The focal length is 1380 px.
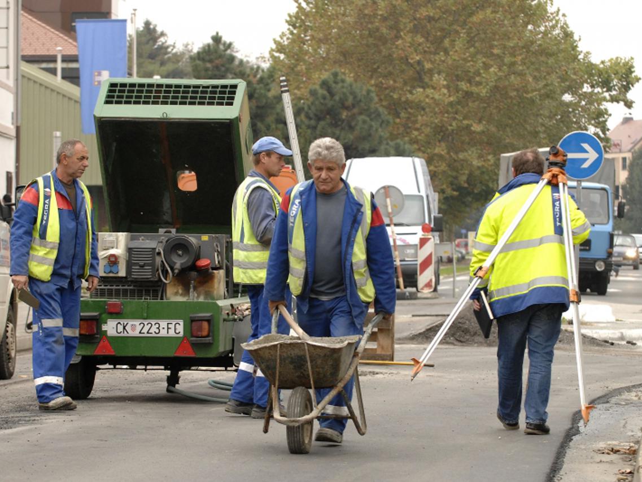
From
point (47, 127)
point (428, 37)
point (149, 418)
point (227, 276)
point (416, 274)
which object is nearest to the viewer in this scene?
point (149, 418)

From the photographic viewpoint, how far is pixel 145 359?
10.6m

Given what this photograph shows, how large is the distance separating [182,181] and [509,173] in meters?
18.1

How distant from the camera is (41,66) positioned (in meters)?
61.8

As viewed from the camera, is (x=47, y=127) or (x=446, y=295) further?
(x=47, y=127)

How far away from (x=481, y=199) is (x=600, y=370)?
49.8 metres

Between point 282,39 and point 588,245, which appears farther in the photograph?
point 282,39

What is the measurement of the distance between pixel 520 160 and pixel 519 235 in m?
0.62

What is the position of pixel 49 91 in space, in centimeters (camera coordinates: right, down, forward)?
(-880, -483, 4453)

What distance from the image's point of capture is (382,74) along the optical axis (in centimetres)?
6082

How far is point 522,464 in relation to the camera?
757 cm

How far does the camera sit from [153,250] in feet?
35.3

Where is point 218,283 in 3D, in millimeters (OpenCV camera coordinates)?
(-812, 341, 10919)

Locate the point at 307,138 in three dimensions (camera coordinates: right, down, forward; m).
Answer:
(-0.41, -3.09, 41.31)

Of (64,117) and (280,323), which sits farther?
(64,117)

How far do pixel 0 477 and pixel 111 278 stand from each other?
4.11 m

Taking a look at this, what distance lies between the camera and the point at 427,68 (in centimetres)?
5911

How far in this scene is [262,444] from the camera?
8202 millimetres

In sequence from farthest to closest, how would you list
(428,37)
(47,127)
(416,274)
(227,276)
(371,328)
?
(428,37) → (47,127) → (416,274) → (227,276) → (371,328)

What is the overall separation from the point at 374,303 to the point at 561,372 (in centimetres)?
591

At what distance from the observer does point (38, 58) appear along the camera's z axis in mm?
61363

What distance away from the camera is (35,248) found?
996cm

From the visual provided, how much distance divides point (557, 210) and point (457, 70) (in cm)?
5044
